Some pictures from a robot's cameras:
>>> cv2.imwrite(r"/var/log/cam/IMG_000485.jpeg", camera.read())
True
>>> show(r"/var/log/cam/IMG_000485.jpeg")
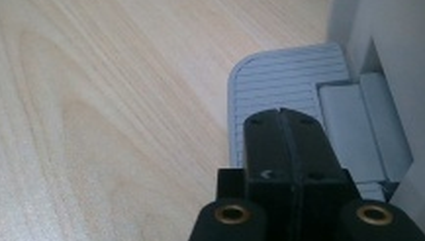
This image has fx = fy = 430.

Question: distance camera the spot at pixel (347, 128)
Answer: approximately 0.104 m

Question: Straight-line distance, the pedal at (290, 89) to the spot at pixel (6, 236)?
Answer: approximately 0.087 m

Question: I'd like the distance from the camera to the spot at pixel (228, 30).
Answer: approximately 0.165 m

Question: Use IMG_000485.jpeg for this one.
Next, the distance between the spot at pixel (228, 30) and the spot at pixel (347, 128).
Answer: approximately 0.077 m

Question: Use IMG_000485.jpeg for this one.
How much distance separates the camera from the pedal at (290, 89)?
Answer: approximately 0.119 m

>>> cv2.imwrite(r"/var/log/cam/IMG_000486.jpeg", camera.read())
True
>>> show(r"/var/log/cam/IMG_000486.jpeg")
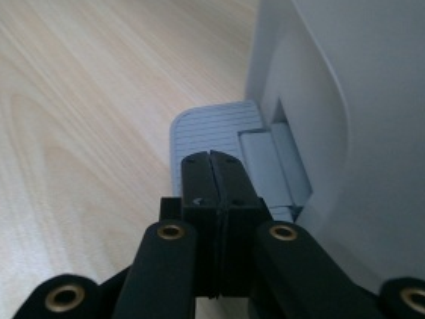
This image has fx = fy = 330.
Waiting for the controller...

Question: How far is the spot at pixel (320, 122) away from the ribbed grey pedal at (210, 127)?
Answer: approximately 0.049 m

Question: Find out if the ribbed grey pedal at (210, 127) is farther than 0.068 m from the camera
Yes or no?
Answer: yes

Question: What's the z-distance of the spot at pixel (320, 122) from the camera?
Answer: approximately 0.084 m

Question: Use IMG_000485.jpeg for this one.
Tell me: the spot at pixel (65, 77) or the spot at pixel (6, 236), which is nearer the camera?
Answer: the spot at pixel (6, 236)

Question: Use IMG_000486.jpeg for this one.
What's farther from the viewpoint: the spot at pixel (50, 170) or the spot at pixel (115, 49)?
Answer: the spot at pixel (115, 49)

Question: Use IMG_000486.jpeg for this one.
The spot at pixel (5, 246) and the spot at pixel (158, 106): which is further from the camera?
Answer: the spot at pixel (158, 106)

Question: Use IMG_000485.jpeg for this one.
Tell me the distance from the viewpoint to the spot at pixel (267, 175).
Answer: approximately 0.079 m

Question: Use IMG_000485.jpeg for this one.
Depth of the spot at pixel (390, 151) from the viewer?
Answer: approximately 0.096 m

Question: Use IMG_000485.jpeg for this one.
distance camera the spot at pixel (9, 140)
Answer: approximately 0.136 m

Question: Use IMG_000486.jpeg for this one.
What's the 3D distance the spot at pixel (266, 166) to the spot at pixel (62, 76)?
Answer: approximately 0.122 m

